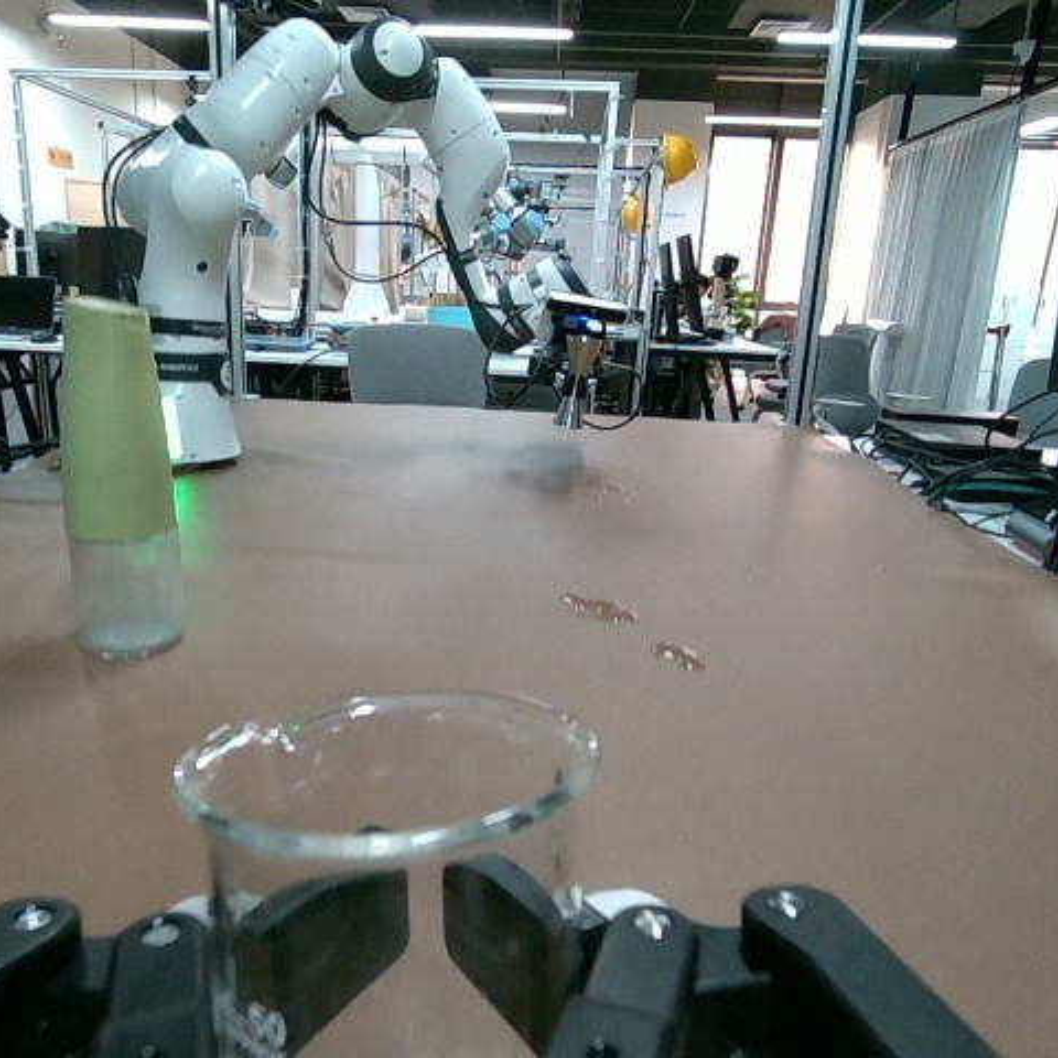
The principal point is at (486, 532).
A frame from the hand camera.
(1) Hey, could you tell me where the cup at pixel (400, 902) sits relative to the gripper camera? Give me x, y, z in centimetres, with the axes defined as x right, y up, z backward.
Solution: (-1.0, -4.2, -9.7)
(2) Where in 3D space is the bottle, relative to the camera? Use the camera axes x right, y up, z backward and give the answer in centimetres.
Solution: (-23.8, 1.3, -55.4)
